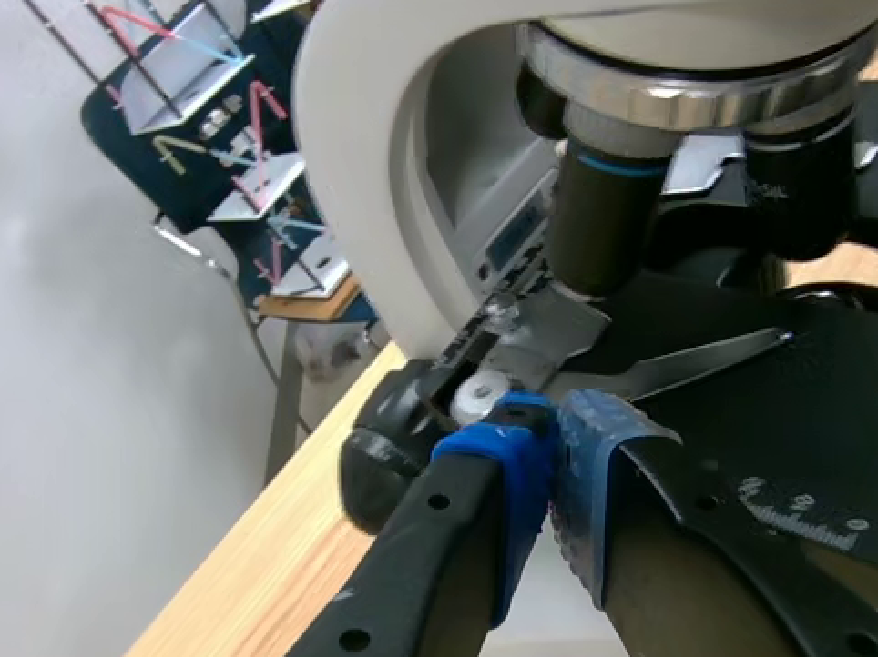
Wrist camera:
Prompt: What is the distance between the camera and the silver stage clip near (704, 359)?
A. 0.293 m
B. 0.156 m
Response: B

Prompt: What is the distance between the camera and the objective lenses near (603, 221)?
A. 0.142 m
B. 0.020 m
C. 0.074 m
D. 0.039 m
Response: A

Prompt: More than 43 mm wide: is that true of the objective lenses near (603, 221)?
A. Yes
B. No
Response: B

